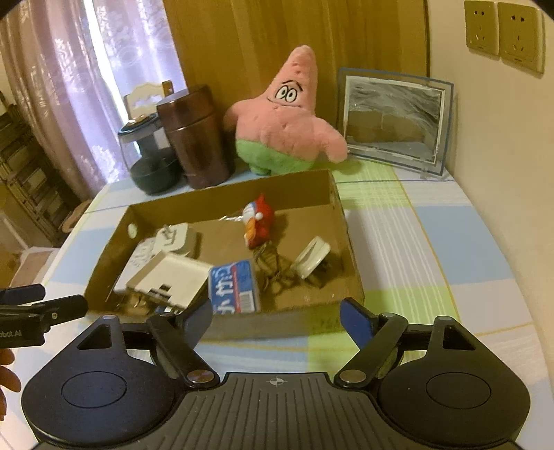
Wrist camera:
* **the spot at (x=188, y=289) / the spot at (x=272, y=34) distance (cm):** 45.3
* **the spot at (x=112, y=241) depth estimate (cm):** 33.7
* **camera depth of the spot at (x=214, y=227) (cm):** 40.0
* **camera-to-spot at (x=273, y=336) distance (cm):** 25.3
